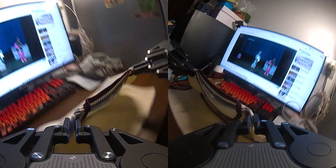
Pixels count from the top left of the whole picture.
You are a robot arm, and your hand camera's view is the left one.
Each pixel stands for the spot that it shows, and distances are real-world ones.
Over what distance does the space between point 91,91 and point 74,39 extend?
1.142ft

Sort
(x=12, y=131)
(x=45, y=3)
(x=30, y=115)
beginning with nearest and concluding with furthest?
(x=12, y=131), (x=30, y=115), (x=45, y=3)

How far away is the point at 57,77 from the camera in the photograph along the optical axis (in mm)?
641

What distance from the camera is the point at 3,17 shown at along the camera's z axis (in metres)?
0.338

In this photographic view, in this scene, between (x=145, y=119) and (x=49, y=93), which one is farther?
(x=49, y=93)

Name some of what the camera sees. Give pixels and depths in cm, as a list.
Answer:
- cream knitted sweater [124, 109]: 32.6 cm

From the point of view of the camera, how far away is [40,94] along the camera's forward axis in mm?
461

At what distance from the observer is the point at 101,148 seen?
0.065 m

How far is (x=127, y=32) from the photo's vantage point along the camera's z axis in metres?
0.501

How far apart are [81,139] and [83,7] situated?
0.680 metres

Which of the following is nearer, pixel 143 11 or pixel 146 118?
pixel 146 118

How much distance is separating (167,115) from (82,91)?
34.0 cm

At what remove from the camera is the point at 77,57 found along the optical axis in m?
0.676

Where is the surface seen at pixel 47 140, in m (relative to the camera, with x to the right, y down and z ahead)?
(-0.024, 0.039, 0.072)

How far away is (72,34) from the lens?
63.9 cm

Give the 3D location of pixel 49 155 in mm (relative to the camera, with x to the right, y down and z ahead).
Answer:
(-19, 41, 57)

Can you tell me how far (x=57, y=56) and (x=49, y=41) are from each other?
8.2 cm

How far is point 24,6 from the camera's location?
1.288ft
